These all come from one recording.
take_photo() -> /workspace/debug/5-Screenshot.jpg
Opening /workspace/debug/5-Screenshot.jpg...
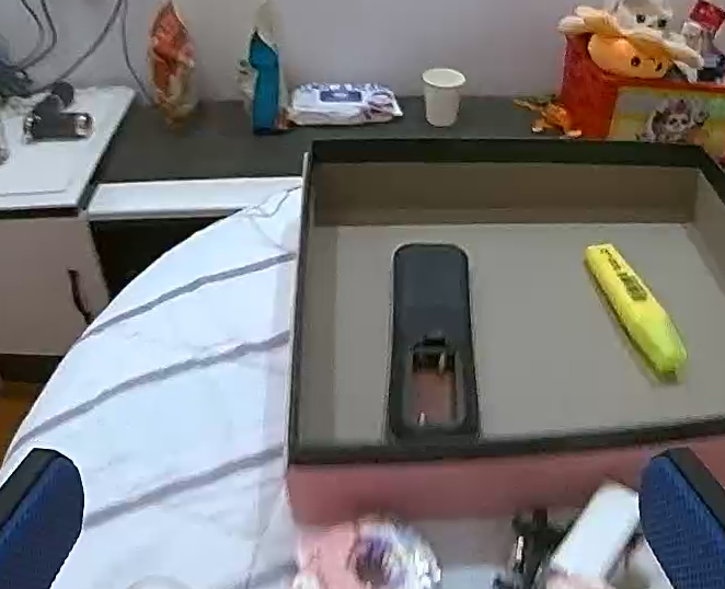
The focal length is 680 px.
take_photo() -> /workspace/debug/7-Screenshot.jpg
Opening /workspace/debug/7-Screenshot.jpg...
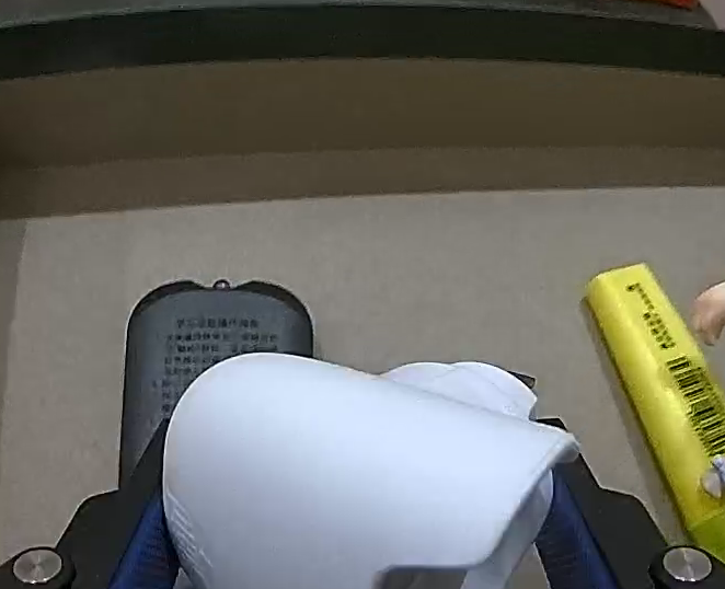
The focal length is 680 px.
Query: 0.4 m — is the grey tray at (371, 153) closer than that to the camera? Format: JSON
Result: {"result": true}
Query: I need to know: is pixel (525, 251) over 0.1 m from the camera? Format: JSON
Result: {"result": true}
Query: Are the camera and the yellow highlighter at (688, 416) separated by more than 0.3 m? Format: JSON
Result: {"result": false}
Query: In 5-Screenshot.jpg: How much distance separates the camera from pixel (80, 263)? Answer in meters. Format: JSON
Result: {"result_m": 1.045}
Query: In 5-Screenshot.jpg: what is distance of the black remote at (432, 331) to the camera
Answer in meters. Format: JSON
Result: {"result_m": 0.355}
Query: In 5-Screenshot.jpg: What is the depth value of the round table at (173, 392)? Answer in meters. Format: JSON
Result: {"result_m": 0.342}
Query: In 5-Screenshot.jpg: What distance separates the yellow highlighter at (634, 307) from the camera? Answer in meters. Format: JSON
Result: {"result_m": 0.365}
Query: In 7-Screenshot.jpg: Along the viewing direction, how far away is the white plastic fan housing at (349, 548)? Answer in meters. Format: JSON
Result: {"result_m": 0.080}
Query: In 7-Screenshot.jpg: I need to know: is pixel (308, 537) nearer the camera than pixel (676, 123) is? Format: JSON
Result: {"result": true}
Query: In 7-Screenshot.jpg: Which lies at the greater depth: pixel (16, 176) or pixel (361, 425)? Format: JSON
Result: {"result": "pixel (16, 176)"}
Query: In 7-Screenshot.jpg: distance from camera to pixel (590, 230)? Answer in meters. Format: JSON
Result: {"result_m": 0.203}
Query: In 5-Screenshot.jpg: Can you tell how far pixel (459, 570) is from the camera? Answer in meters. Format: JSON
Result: {"result_m": 0.274}
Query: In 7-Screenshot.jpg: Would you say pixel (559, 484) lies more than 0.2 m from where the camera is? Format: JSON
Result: {"result": false}
